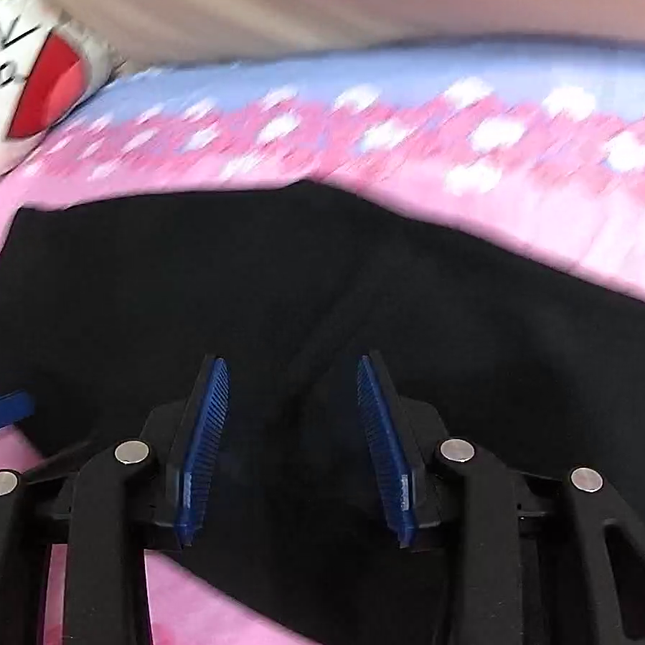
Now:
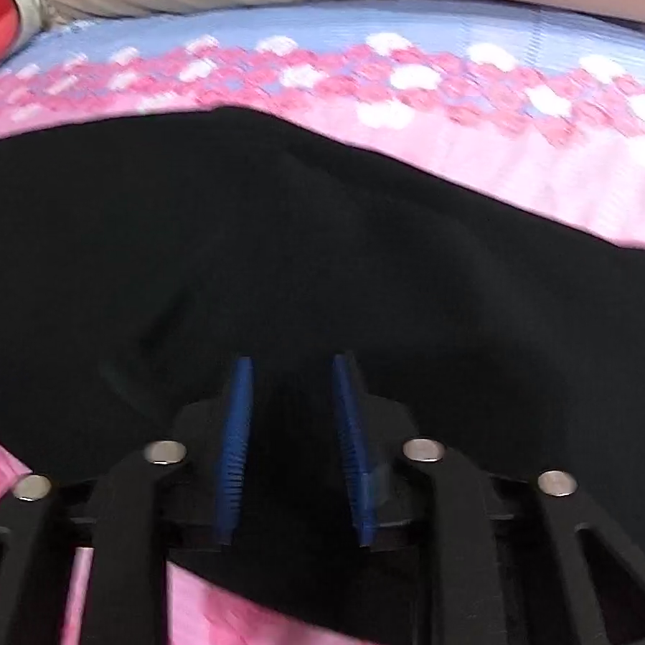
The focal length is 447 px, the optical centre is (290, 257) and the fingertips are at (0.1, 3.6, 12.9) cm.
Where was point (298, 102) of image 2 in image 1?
[382, 165]
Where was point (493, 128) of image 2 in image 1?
[577, 187]
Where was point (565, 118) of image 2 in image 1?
out of view
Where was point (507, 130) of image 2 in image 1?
[590, 189]
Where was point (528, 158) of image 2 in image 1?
[611, 219]
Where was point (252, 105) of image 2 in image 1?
[335, 169]
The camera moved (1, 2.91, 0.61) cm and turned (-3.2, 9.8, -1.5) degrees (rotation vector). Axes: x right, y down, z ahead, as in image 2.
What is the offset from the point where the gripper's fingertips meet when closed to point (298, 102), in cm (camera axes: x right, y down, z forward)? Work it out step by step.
In image 1: (382, 165)
Lens distortion: too large to triangulate
Depth by eye ≈ 31.2 cm
Right of the camera ≈ 0.6 cm
Down from the camera ≈ -11.3 cm
From the fingertips = (right, down, depth) − fingertips = (0.6, -11.3, 31.2) − (0.1, 3.6, 12.9) = (0.5, -14.9, 18.3) cm
Would the fingertips close on that exact spot? no
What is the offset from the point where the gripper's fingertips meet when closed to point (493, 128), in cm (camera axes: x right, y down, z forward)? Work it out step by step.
In image 1: (577, 187)
Lens distortion: too large to triangulate
Depth by eye ≈ 25.9 cm
Right of the camera ≈ 13.2 cm
Down from the camera ≈ -8.4 cm
From the fingertips = (right, down, depth) − fingertips = (13.2, -8.4, 25.9) − (0.1, 3.6, 12.9) = (13.1, -12.0, 13.0) cm
Would the fingertips close on that exact spot? no
